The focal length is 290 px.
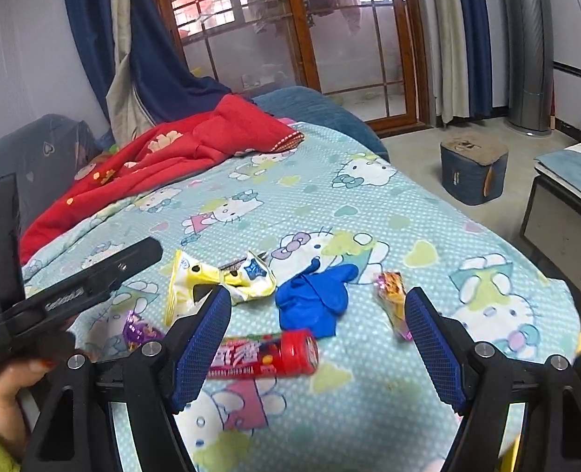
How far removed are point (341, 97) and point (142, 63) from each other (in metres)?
1.326

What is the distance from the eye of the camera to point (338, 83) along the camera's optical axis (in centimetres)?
174.0

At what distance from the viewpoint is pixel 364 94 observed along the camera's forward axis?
1817mm

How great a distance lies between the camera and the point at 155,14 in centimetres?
106.0

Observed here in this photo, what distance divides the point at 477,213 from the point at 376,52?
1346mm

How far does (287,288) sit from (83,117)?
1.949 m

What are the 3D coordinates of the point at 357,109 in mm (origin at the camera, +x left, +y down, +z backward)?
(-472, -911, -1885)

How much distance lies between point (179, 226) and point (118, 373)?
36.5 cm

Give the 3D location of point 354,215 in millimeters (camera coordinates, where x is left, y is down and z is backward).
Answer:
(-76, -24, -332)

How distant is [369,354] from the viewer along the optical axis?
0.195 meters

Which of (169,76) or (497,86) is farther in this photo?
(497,86)

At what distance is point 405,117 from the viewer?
190.8 centimetres

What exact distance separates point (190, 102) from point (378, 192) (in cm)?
134.0

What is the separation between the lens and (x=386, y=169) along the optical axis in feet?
1.292

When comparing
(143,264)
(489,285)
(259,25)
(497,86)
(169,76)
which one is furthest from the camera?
(497,86)

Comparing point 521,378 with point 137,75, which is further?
point 137,75

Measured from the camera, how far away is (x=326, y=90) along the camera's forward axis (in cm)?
176.1

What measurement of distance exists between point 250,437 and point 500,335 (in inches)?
7.73

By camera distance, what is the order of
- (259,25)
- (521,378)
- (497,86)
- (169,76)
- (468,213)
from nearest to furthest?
(521,378) < (468,213) < (169,76) < (259,25) < (497,86)

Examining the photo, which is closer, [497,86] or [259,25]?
[259,25]

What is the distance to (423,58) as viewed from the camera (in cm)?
158.9

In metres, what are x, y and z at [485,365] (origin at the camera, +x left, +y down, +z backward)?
(-0.054, 0.038, -0.061)

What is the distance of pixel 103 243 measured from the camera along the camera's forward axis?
0.440 metres
